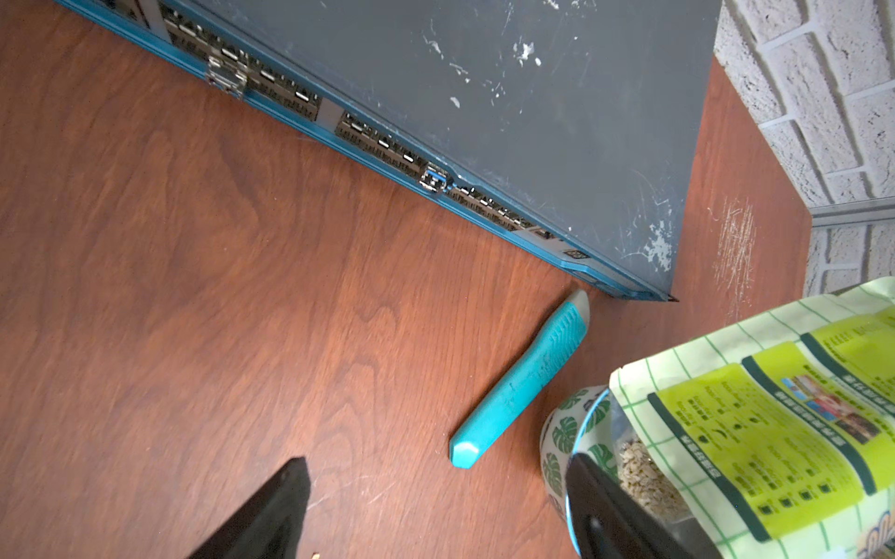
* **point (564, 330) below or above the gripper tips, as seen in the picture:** above
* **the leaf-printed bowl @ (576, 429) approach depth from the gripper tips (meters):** 0.079
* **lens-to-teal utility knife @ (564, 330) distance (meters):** 0.239
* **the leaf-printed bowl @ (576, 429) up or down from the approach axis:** down
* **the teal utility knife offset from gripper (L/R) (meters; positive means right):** 0.094
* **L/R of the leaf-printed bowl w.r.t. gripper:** right
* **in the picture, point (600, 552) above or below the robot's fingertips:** below
